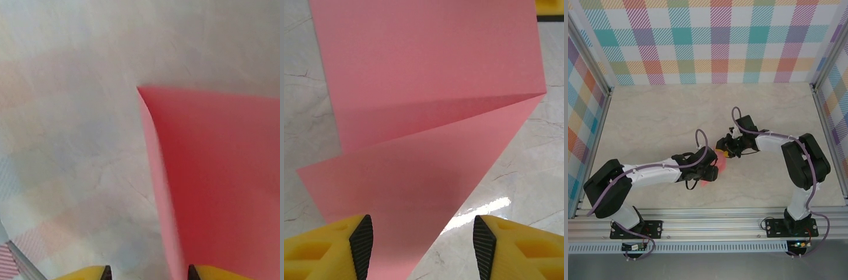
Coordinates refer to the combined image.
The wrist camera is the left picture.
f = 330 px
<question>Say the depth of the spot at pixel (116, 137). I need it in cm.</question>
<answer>17.1</answer>
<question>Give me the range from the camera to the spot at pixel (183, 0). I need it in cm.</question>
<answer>10.7</answer>
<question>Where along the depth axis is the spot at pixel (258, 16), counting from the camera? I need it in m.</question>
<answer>0.089</answer>
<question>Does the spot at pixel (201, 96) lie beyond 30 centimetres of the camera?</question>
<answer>No</answer>
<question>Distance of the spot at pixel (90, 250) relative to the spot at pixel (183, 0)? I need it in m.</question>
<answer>0.225</answer>
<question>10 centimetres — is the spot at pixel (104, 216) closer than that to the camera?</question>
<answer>No</answer>
